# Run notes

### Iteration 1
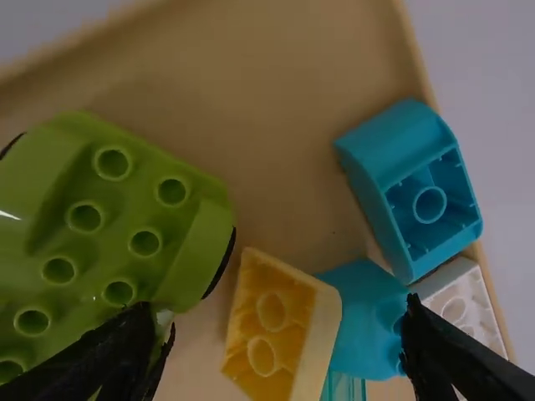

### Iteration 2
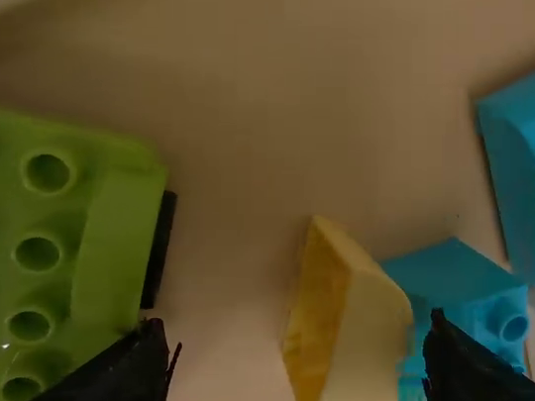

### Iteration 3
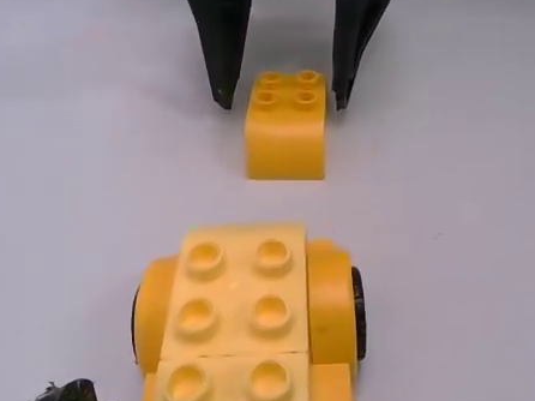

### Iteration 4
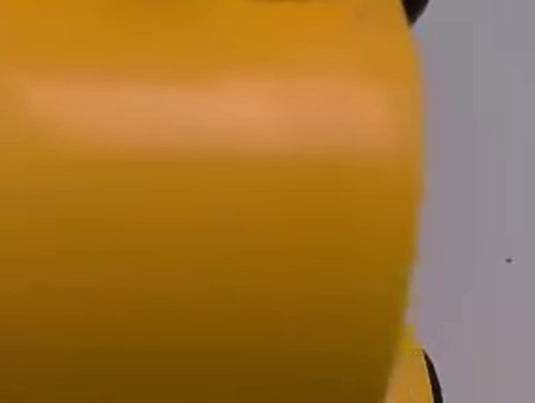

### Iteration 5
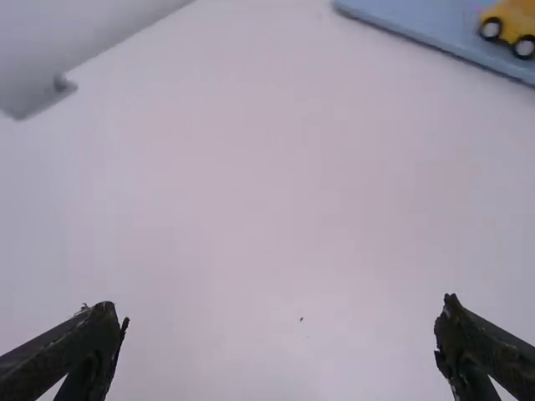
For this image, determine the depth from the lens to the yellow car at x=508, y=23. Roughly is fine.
41 cm.
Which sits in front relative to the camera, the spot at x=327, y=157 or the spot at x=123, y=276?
The spot at x=123, y=276.
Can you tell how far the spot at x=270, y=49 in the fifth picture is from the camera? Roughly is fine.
39 cm.
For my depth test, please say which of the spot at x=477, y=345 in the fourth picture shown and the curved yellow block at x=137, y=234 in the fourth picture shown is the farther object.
The spot at x=477, y=345 in the fourth picture shown.
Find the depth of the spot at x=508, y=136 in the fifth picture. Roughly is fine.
33 cm.
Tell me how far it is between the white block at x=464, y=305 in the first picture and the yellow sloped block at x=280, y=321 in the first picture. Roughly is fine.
9 cm.
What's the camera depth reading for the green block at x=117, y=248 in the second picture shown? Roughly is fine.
8 cm.
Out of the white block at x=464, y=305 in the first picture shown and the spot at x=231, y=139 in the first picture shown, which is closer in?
The spot at x=231, y=139 in the first picture shown.
